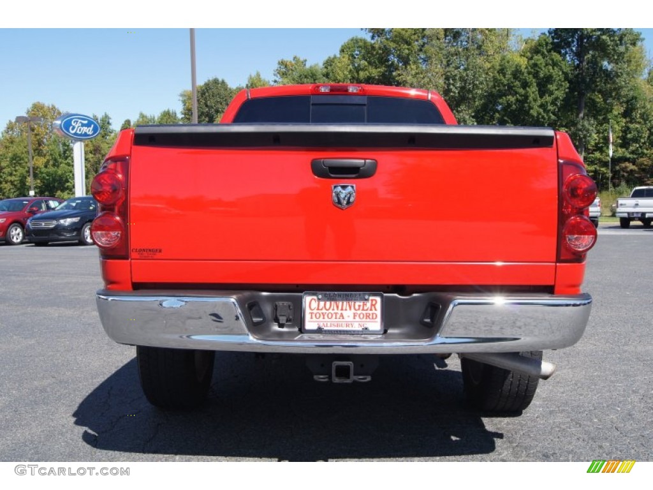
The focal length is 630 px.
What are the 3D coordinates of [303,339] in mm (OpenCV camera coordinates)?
(-106, 427, 2871)

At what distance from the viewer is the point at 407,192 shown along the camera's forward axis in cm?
290

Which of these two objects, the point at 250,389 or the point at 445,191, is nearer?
the point at 445,191

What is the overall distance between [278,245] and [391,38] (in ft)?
154

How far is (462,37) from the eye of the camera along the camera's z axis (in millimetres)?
49438

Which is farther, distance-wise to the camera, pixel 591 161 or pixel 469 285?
pixel 591 161

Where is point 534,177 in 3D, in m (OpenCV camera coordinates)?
(0.96, -0.31, 2.91)

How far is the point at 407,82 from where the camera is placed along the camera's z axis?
38.6 meters

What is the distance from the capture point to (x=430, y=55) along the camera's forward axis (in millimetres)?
42094

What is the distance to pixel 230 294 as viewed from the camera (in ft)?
9.52

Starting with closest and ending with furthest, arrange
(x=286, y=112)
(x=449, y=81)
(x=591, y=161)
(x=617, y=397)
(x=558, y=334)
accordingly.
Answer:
(x=558, y=334), (x=617, y=397), (x=286, y=112), (x=449, y=81), (x=591, y=161)

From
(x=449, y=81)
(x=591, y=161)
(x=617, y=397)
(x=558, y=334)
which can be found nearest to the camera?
(x=558, y=334)

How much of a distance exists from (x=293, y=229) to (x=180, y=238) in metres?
0.52

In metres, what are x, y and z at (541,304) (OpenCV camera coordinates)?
(0.96, 0.27, 2.82)

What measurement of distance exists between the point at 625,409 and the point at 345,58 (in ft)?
172

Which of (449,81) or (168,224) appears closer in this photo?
(168,224)

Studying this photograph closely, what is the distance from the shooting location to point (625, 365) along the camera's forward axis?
4.93 m

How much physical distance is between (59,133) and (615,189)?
114 ft

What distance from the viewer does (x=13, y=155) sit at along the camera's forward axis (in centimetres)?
5956

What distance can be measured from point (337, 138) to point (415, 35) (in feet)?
151

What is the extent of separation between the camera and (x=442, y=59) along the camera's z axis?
133ft

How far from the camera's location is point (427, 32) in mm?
43844

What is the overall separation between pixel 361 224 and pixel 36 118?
5212cm
